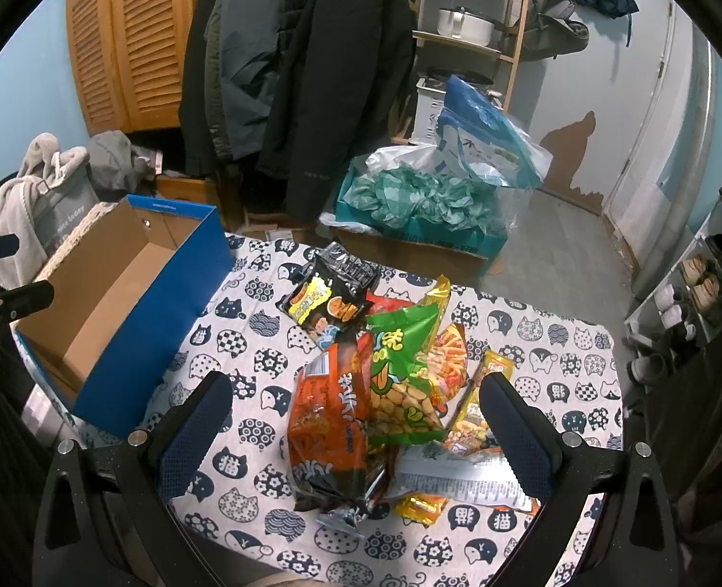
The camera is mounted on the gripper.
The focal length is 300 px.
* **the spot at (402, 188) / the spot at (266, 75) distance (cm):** 43.1
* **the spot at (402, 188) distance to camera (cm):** 51.1
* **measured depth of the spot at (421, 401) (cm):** 23.2
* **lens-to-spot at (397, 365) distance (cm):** 25.2
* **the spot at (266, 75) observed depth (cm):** 52.8
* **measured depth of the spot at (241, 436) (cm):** 28.5
